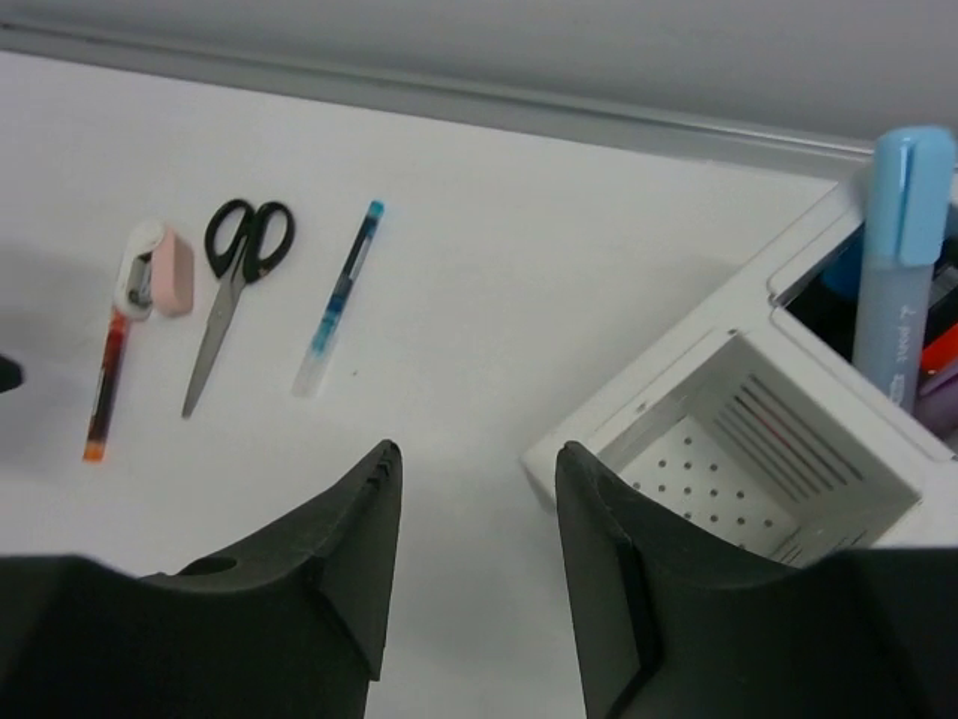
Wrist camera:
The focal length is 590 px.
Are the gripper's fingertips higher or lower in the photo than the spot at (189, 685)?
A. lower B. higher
B
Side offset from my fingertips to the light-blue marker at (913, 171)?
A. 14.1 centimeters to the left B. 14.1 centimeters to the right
B
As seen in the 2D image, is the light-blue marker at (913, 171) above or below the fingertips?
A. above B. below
A
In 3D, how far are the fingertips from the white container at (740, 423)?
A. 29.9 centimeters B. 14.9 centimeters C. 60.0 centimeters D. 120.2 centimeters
B
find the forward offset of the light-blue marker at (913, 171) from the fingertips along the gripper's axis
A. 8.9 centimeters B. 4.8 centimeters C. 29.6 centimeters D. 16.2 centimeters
A
